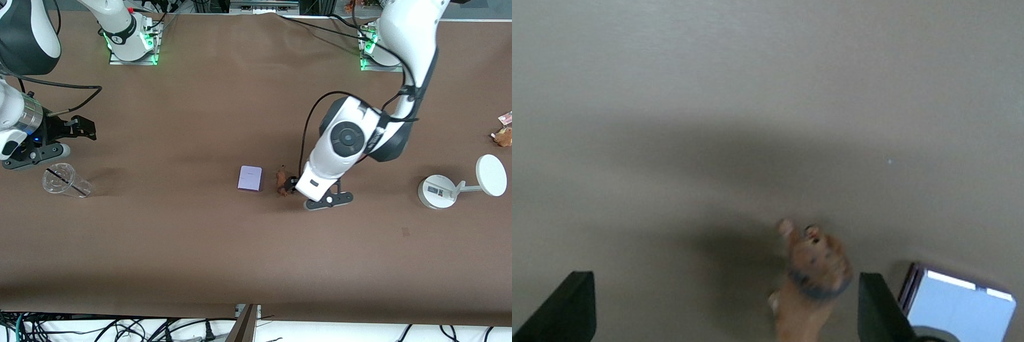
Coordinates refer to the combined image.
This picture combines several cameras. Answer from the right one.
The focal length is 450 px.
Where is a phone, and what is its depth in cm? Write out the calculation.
Pixel: (962, 313)
Edges: (897, 291), (1005, 333)
Size in pixels = √((1005 − 897)² + (333 − 291)²) = 116 px
Actual size ≈ 7.7 cm
Distance = focal length × actual size ÷ size in pixels = 450 × 7.7 ÷ 116 = 29.9 cm
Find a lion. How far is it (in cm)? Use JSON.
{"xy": [806, 311], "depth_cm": 24.5}
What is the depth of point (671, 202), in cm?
28.5
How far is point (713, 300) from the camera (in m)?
0.293
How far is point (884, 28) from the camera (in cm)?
28.2
